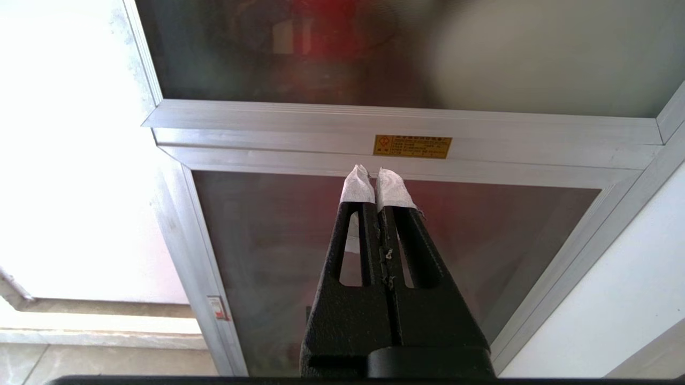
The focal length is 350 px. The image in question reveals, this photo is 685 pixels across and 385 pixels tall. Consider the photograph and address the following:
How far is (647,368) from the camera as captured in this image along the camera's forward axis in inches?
18.16

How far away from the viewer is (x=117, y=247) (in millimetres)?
825

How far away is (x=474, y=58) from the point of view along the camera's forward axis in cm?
34.0

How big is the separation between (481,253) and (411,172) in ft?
0.66

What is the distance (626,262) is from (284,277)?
20.06 inches

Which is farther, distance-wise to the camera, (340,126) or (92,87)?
(92,87)

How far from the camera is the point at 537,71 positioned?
0.35 meters

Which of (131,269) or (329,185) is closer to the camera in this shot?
(329,185)

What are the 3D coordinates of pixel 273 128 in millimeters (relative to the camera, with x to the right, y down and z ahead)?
(-79, -73, 380)

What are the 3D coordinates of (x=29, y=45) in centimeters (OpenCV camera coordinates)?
(-48.0, -22.6, 52.0)

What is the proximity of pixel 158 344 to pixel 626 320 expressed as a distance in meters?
1.18

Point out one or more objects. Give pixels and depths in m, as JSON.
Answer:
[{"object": "orange label", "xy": [412, 147], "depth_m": 0.393}]

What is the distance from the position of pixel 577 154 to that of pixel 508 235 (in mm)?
146

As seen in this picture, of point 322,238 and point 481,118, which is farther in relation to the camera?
point 322,238

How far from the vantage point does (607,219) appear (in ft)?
1.55

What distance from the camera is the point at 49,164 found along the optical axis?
0.66m

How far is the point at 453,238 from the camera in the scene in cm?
49.6

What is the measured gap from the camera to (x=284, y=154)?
15.75 inches
